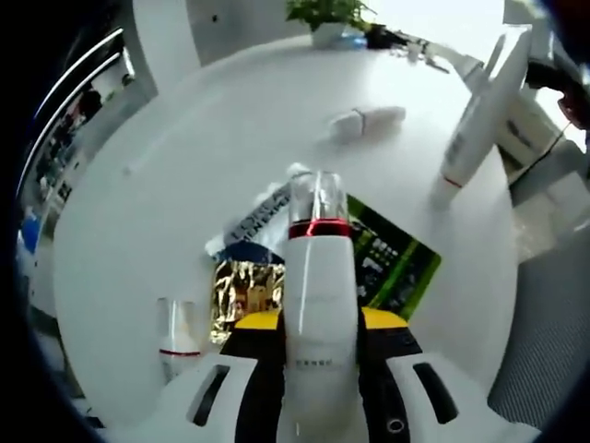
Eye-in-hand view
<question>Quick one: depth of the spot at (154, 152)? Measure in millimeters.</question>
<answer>roughly 233 millimeters</answer>
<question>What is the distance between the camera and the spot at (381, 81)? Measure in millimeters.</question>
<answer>roughly 324 millimeters</answer>
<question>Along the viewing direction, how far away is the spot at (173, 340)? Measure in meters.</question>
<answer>roughly 0.088 meters</answer>
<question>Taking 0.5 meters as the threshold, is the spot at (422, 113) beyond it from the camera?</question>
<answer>no</answer>
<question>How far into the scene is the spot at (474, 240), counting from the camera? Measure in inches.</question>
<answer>roughly 5.7 inches</answer>
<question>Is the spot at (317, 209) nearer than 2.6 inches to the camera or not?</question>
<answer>no</answer>
